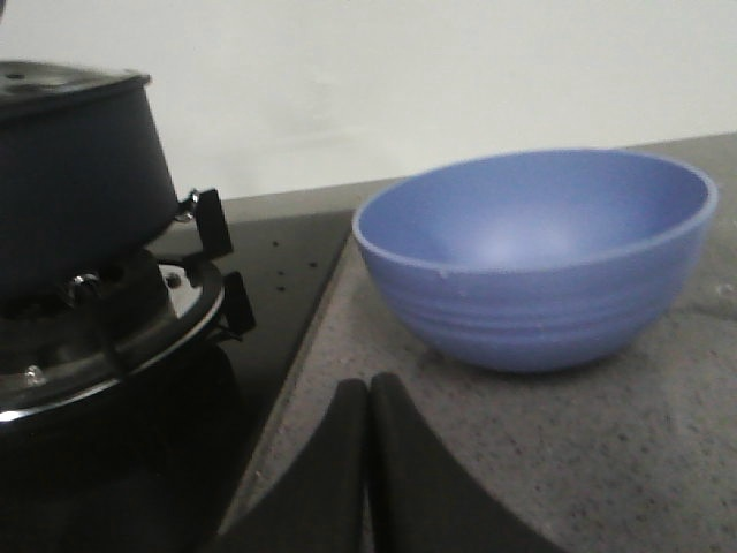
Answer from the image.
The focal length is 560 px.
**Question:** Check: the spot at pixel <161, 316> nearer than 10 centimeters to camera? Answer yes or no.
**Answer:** No.

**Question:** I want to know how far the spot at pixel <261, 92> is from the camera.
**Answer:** 55.7 centimeters.

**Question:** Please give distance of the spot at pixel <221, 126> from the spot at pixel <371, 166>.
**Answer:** 15.7 centimeters.

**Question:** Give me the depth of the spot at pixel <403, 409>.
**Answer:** 9.6 centimeters.

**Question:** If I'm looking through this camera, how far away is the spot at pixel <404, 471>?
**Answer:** 7.8 centimeters.

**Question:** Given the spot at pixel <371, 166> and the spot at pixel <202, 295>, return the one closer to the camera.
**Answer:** The spot at pixel <202, 295>.

